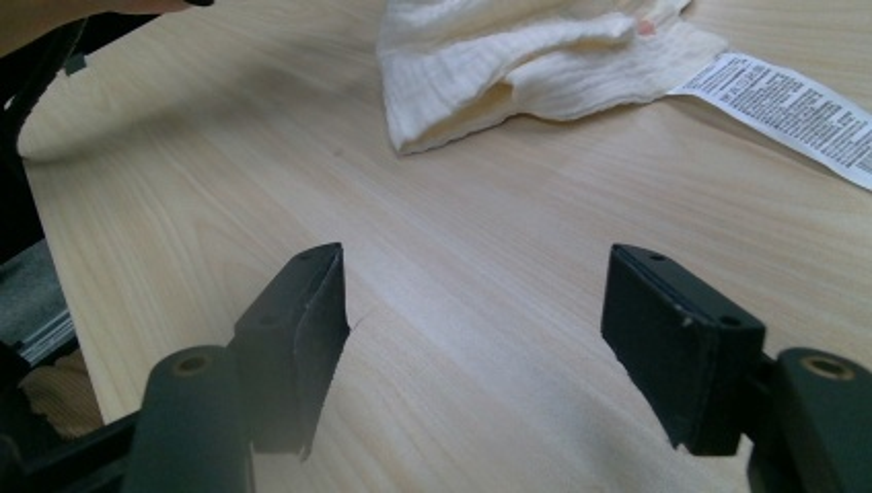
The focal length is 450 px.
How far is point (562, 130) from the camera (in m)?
0.212
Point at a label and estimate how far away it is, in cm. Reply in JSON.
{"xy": [790, 107], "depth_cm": 17.9}
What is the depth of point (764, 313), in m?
0.137
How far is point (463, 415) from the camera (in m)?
0.139
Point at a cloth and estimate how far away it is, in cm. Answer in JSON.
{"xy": [486, 60], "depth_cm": 20.8}
